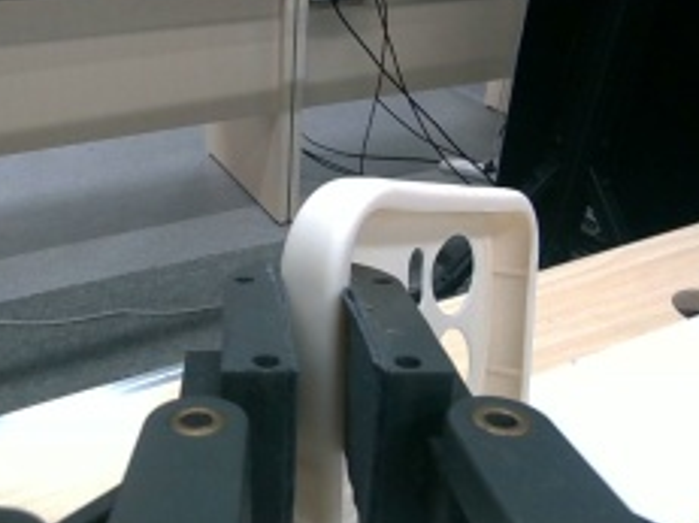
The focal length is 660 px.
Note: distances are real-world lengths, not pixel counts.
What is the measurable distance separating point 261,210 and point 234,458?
183.0 cm

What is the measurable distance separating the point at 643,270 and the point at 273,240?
1.296 m

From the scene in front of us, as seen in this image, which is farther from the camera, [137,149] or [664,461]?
[137,149]

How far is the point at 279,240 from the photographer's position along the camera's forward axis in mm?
1741

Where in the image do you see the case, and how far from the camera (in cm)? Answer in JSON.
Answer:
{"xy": [518, 285], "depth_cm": 17.6}

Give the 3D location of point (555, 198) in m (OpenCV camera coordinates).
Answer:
(0.441, -0.139, 1.521)

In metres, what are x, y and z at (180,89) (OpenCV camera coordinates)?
(-0.388, -0.394, 1.457)

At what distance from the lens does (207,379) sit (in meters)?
0.084

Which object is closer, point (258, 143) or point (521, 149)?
point (521, 149)

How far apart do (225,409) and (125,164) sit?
2136mm

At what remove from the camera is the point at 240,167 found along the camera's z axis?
6.341 ft

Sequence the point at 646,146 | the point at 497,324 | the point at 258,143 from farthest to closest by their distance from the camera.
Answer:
the point at 258,143 → the point at 646,146 → the point at 497,324

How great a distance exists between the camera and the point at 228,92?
5.018 ft

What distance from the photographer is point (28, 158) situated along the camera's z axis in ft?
6.707

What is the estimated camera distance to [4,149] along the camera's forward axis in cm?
130.8

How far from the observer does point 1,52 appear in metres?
1.212

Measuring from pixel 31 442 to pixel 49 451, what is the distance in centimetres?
1.3

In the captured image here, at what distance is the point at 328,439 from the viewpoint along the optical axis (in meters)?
0.099
